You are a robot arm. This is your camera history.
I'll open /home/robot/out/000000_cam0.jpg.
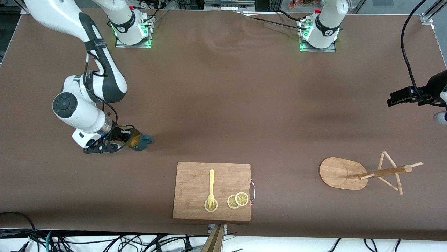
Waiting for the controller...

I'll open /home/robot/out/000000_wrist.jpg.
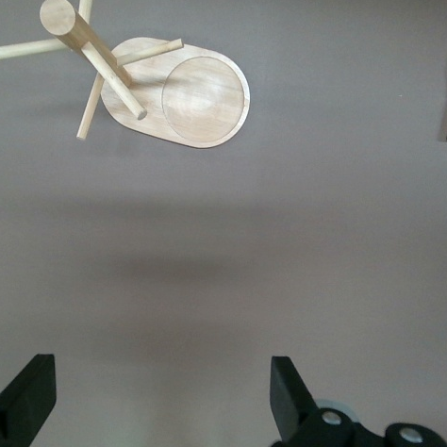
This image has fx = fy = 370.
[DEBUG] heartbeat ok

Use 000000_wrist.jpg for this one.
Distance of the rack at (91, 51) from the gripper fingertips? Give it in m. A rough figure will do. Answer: 0.24
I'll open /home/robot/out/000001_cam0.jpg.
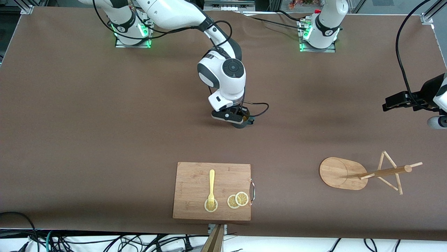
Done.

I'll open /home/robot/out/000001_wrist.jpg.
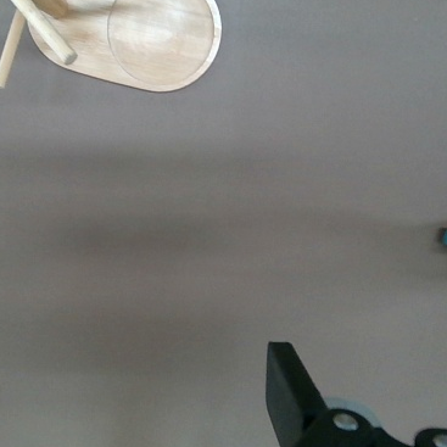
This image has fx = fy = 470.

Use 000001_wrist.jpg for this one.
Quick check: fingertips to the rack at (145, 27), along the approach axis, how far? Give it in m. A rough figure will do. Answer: 0.38
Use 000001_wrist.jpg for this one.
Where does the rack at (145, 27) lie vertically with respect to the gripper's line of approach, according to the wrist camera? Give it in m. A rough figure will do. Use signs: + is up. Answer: +0.19
